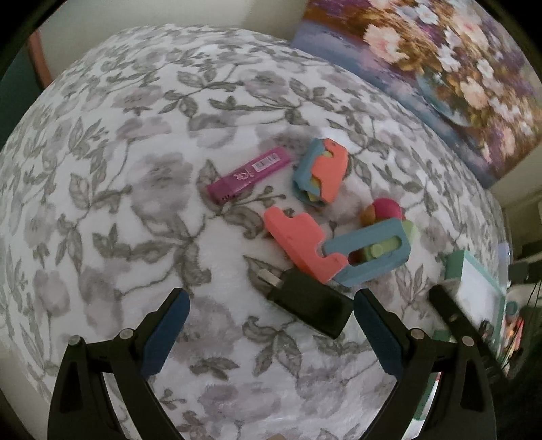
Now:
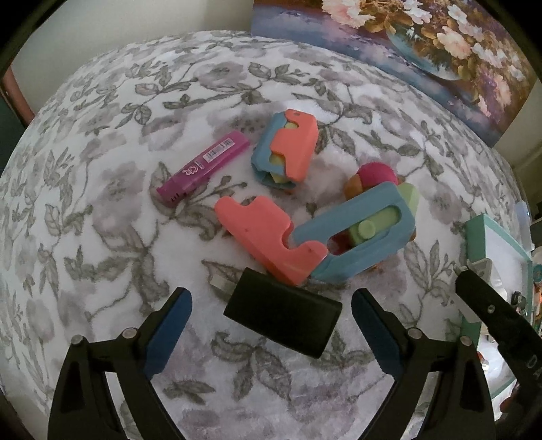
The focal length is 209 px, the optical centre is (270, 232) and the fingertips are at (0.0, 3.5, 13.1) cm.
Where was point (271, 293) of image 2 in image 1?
[311, 287]
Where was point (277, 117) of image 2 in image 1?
[317, 144]
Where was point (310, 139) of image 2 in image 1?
[341, 169]
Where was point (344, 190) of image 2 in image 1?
[359, 215]
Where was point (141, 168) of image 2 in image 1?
[188, 161]
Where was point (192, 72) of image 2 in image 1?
[237, 74]
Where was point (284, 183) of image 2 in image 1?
[316, 202]
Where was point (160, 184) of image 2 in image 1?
[208, 181]
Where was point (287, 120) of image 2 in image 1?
[325, 148]
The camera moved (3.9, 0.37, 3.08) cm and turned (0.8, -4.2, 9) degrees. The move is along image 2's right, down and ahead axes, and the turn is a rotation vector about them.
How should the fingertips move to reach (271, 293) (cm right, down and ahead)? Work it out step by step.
In image 1: (311, 287)
Lens distortion: small
Corrected for the turn = (311, 287) rotated by (-0.8, 4.2, -9) degrees = (336, 283)
Parallax in x = 336 − 271 = 65 px
Pixels from centre = 336 − 270 = 66 px
Depth = (focal length × move right − pixels from centre × move ahead) ÷ parallax = (209 × 3.9 − 66 × 3.08) ÷ 65 = (815.1 − 203.28) ÷ 65 = 611.82 ÷ 65 = 9.4 cm
Right of the camera = (x − centre x) × depth ÷ focal length = (271 − 270) × 9.4 ÷ 209 = 0.0 cm
Down from the camera = (y − centre y) × depth ÷ focal length = (293 − 232) × 9.4 ÷ 209 = 2.7 cm
Offset = (right, down, depth) − fingertips = (0.0, 2.7, 9.4) − (0.0, 3.5, 13.1) = (0.0, -0.8, -3.7) cm
Between the fingers? maybe
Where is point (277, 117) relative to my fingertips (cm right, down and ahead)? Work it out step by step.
In image 1: (317, 144)
Lens distortion: noticeable, but triangulation still works here
Corrected for the turn = (317, 144) rotated by (-0.8, 4.2, -9) degrees = (319, 138)
Parallax in x = 319 − 277 = 42 px
Pixels from centre = 319 − 270 = 49 px
Depth = (focal length × move right − pixels from centre × move ahead) ÷ parallax = (209 × 3.9 − 49 × 3.08) ÷ 42 = (815.1 − 150.92) ÷ 42 = 664.18 ÷ 42 = 15.8 cm
Right of the camera ≈ 0.6 cm
Down from the camera ≈ -9.8 cm
Offset = (right, down, depth) − fingertips = (0.6, -9.8, 15.8) − (0.0, 3.5, 13.1) = (0.6, -13.3, 2.7) cm
Between the fingers? no
